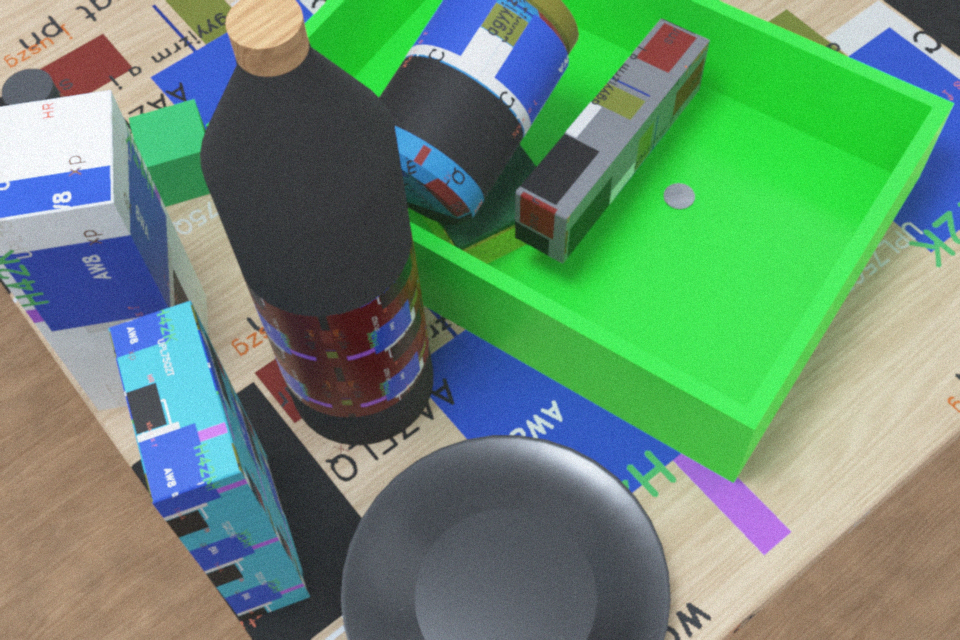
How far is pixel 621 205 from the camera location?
78.8cm

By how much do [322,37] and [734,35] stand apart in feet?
0.89

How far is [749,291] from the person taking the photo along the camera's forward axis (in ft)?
2.47

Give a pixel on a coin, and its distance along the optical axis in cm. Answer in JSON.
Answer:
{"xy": [679, 196], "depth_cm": 78.7}

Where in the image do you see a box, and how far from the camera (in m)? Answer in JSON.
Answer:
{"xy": [86, 233], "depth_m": 0.576}

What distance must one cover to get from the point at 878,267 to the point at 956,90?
0.16 meters

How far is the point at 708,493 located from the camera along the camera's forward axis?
690 millimetres

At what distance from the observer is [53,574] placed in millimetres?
1652

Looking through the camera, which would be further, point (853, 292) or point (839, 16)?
point (839, 16)

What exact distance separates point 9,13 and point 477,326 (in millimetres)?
455

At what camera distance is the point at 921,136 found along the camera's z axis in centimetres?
71.7

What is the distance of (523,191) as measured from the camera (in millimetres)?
695

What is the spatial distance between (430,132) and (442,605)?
264 mm

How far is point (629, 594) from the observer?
2.132 feet

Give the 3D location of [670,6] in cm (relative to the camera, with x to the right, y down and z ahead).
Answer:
(12.7, -20.9, 79.4)

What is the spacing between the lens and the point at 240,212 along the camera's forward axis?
51.4 centimetres

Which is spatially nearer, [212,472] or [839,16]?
[212,472]

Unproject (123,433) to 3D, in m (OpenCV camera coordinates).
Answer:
(-0.216, 0.069, 0.723)

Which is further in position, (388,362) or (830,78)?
(830,78)
